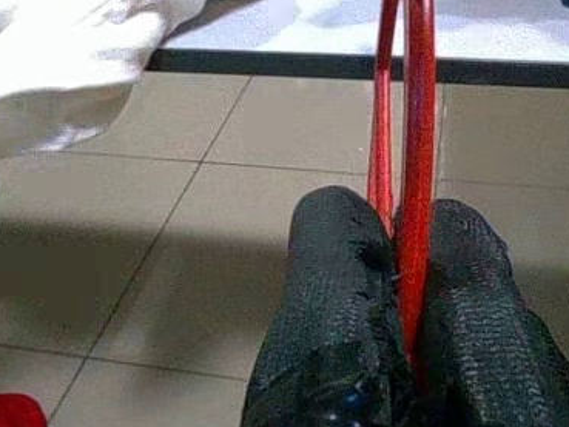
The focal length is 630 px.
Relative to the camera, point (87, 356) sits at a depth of 1.08 m.
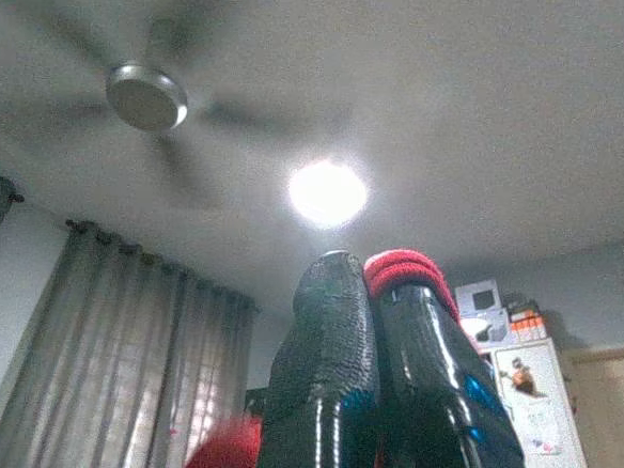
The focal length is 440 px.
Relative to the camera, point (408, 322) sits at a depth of 0.07 m.
